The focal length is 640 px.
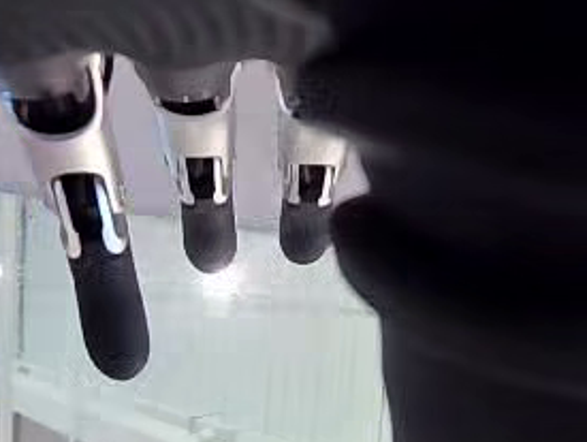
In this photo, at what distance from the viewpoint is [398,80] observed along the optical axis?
0.211ft

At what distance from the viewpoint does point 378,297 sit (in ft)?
0.24

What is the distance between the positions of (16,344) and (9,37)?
1.293ft

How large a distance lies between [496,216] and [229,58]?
0.157 ft

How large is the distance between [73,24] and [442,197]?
52 mm

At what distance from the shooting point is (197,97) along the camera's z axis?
150 millimetres

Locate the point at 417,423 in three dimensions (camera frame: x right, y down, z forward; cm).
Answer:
(1.5, 2.5, 7.6)

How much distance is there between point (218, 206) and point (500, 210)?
13.2 cm

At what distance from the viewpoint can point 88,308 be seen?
15.1cm

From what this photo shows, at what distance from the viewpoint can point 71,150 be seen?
127 mm

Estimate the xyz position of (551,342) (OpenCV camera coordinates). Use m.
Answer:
(0.025, 0.012, 0.060)

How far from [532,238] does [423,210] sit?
1.2 cm

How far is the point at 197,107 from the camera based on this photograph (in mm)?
155

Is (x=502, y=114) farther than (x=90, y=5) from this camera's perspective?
No

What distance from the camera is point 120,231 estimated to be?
14.8 cm

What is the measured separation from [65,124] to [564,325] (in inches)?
3.73

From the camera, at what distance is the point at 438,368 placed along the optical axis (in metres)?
0.07

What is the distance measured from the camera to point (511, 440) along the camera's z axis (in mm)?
66

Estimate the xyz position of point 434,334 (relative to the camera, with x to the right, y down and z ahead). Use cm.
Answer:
(1.5, 1.2, 6.8)
